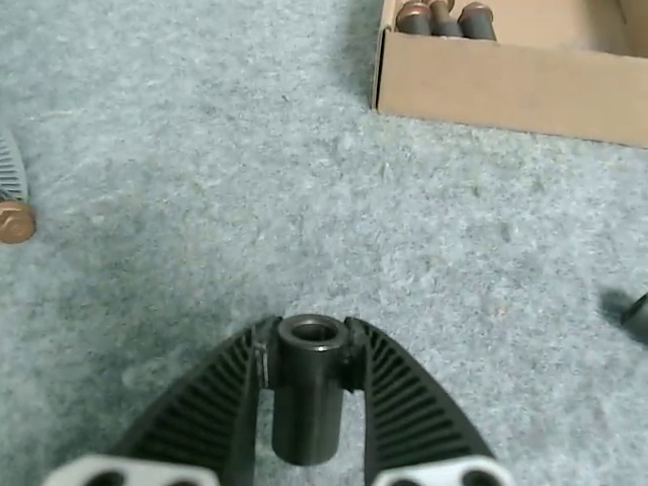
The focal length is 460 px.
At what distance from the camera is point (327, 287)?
0.629ft

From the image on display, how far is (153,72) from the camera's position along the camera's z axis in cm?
26.1

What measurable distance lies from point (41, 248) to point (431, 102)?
0.641 feet

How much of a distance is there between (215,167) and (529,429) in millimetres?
176

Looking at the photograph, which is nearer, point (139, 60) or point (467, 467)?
point (467, 467)

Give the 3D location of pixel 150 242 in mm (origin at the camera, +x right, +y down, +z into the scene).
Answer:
(-82, -1, 203)

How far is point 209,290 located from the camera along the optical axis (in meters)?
0.191

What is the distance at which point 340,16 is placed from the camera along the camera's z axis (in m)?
0.290

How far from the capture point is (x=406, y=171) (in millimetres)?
225

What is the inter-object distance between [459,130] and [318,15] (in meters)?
0.125

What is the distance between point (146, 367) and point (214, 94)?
151 mm

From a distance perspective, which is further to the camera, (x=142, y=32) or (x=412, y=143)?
(x=142, y=32)

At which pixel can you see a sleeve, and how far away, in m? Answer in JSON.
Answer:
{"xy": [307, 394], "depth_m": 0.111}

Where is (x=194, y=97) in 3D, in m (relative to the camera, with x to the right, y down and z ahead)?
(-0.077, -0.080, 0.250)

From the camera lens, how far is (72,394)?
0.551ft

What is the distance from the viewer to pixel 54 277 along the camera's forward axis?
0.193 meters

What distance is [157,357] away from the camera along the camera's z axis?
175 mm
